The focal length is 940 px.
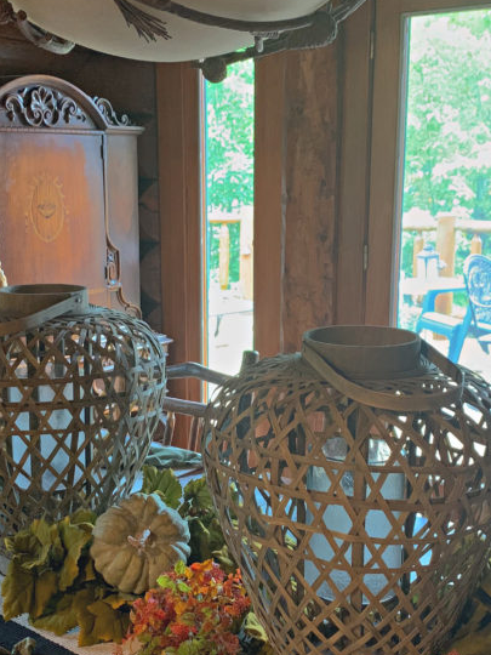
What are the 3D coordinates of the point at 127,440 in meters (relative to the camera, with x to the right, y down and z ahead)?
(-0.17, 0.17, 1.37)

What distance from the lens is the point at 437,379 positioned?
3.30ft

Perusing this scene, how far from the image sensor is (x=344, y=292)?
3.23 meters

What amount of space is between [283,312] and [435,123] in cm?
83

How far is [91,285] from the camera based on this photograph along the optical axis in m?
3.47

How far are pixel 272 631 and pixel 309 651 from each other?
0.05 metres

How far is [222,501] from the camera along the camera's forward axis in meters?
1.02

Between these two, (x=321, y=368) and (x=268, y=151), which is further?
(x=268, y=151)

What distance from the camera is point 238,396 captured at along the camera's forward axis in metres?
1.04

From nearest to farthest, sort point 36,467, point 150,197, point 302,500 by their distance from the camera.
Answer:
point 302,500
point 36,467
point 150,197

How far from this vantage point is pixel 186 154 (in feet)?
11.9

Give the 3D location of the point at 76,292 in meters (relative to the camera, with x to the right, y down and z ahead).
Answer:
(-0.24, -0.05, 1.37)

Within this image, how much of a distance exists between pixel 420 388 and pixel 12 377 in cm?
57

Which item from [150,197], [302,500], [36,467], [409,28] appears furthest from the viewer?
[150,197]

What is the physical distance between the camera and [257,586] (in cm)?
101

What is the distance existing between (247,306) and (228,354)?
231mm

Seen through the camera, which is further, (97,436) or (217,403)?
(97,436)

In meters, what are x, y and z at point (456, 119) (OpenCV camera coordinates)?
(0.65, -0.64, 2.97)

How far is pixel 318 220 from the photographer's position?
3233mm

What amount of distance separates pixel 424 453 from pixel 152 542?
0.44 m

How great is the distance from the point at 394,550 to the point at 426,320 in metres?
2.24

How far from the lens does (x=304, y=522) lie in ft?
3.19

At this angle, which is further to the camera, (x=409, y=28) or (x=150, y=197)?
(x=150, y=197)
